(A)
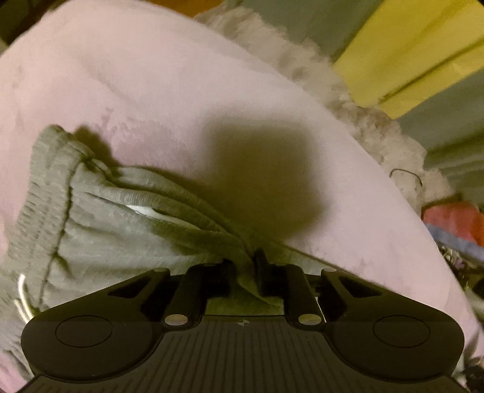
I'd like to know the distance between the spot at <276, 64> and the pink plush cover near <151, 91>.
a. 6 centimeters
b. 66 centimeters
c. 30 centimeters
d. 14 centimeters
b. 66 centimeters

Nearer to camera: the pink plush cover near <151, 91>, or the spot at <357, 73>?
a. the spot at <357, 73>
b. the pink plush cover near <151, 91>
b. the pink plush cover near <151, 91>

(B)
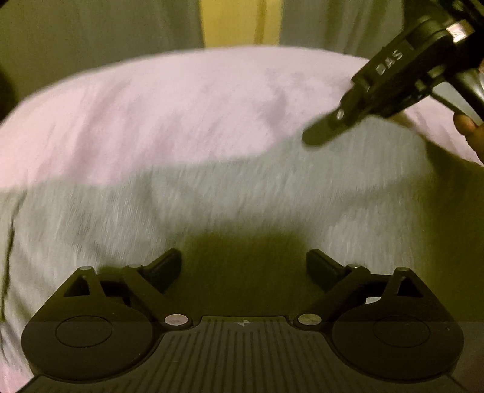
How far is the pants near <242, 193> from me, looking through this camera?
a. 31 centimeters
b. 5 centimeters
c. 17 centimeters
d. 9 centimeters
c. 17 centimeters

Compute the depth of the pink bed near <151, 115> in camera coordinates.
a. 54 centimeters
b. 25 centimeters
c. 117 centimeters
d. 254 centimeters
b. 25 centimeters

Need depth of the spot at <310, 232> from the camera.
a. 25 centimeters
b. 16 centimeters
b. 16 centimeters

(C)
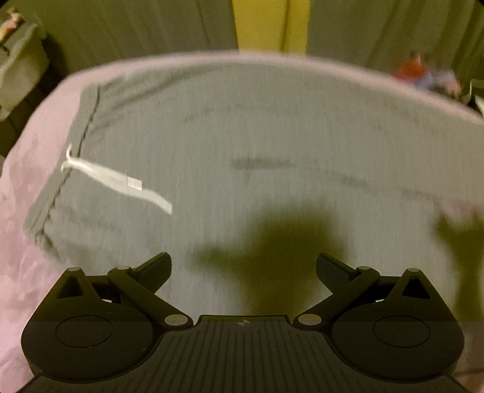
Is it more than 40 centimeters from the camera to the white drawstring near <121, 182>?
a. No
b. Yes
a. No

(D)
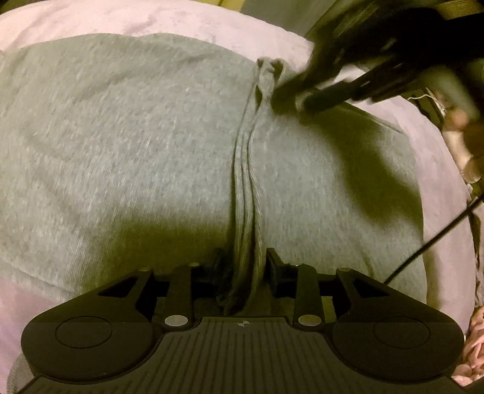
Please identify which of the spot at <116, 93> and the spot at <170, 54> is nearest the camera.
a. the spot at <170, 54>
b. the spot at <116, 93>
b. the spot at <116, 93>

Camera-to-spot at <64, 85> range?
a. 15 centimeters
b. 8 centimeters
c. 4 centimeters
a. 15 centimeters

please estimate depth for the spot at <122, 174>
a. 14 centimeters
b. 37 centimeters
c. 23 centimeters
a. 14 centimeters

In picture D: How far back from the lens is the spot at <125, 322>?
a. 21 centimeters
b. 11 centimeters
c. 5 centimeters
c. 5 centimeters

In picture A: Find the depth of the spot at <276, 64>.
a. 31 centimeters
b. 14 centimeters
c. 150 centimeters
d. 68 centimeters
d. 68 centimeters

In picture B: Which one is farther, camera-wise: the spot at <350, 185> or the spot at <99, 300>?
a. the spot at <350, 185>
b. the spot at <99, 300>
a. the spot at <350, 185>

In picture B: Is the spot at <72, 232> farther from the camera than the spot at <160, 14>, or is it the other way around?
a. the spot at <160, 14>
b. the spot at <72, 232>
a. the spot at <160, 14>

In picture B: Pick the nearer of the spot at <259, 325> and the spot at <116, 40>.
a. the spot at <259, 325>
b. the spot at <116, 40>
a. the spot at <259, 325>

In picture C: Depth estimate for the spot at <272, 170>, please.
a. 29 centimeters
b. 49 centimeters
a. 29 centimeters

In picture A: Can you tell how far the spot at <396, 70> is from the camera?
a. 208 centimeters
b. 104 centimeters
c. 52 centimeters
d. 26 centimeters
c. 52 centimeters

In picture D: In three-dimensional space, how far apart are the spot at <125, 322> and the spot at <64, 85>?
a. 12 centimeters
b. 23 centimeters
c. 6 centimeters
b. 23 centimeters

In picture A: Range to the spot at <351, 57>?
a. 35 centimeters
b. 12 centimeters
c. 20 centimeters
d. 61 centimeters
d. 61 centimeters

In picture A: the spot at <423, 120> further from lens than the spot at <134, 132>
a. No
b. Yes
b. Yes

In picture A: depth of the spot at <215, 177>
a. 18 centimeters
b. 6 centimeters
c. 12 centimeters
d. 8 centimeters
a. 18 centimeters

